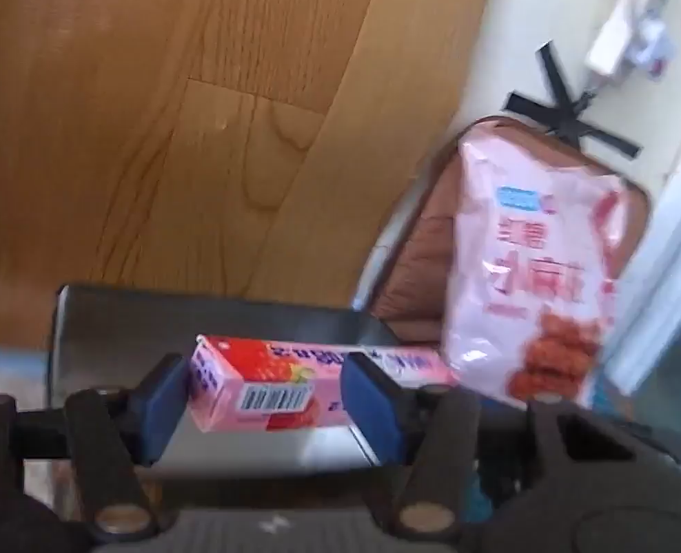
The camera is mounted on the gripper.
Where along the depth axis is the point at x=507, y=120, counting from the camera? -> 383 millimeters
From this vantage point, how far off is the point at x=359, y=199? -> 372 millimeters
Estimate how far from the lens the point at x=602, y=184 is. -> 438 millimeters
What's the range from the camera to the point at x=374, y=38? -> 289 millimeters
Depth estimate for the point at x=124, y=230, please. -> 318 millimeters
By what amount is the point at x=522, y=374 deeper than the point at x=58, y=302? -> 143 millimeters
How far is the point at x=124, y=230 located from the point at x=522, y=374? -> 308 millimeters
